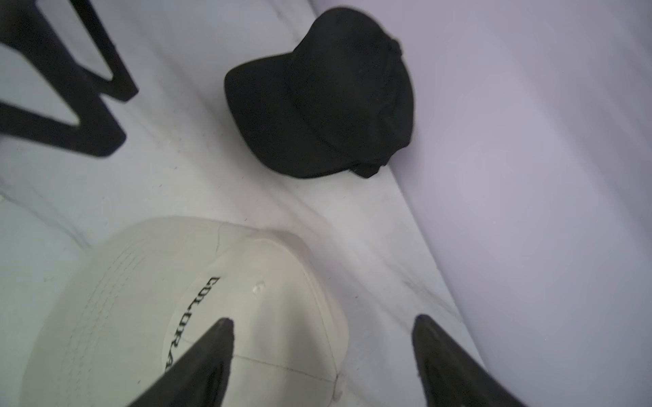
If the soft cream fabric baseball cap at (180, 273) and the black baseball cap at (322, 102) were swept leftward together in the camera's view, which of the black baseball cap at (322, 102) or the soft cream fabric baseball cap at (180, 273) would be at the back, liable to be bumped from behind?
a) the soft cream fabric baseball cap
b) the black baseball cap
b
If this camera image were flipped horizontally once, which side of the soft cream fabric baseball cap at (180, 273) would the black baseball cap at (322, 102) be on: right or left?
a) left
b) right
a
